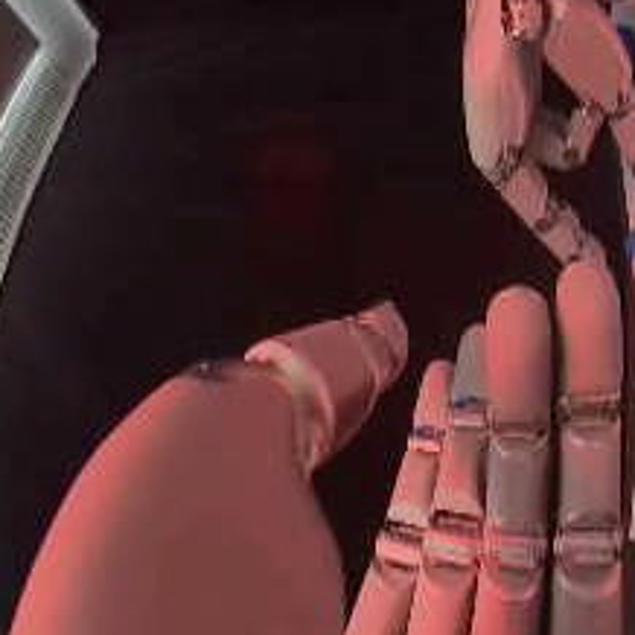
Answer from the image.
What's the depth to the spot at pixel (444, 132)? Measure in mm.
The depth is 680 mm.
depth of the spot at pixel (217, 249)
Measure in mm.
About 766 mm from the camera.
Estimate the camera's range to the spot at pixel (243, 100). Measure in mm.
Estimated at 882 mm.
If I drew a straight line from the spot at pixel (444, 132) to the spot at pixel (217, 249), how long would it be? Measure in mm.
roughly 450 mm
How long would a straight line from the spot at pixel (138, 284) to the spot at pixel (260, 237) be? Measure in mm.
They're about 295 mm apart.
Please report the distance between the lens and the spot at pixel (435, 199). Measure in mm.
638 mm or so.
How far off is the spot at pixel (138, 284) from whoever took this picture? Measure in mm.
I'd say 818 mm.
